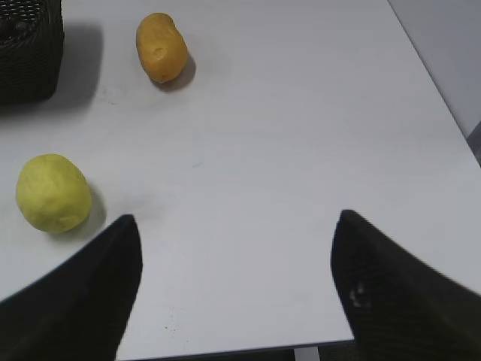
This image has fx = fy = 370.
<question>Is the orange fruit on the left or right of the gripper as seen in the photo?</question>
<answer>Left</answer>
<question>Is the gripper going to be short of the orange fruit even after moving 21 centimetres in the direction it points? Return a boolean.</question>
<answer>True</answer>
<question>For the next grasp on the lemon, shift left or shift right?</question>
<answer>Left</answer>
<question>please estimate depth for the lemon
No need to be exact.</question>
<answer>31 centimetres</answer>
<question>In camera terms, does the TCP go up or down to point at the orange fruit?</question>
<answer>Up</answer>
